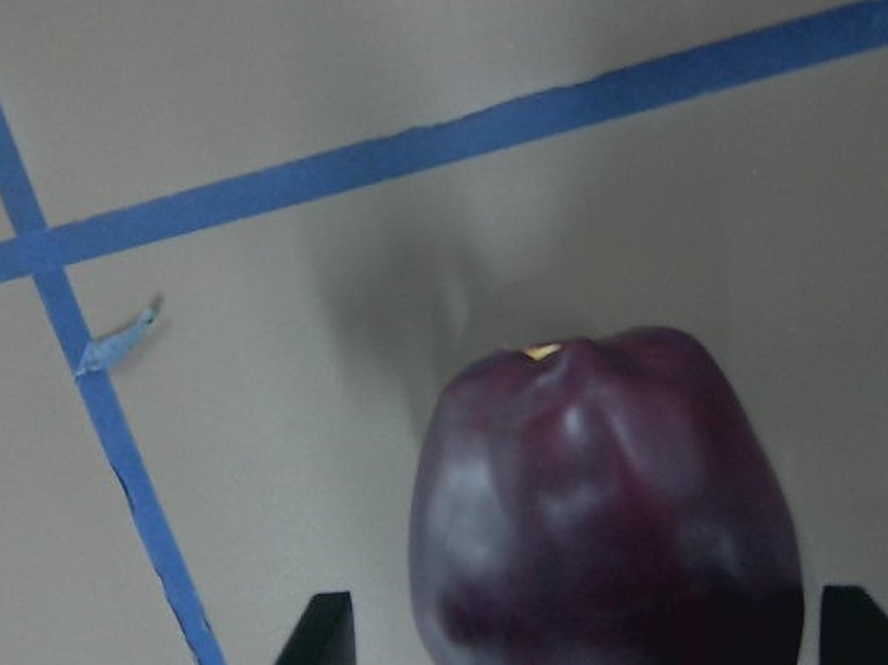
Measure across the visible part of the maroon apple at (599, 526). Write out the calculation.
Actual size ≈ 7.7 cm
Edge pixels: (411, 526), (793, 526)
Size in pixels = 793 - 411 = 382 px
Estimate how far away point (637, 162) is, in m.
0.169
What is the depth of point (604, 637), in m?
0.131
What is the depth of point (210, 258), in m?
0.188
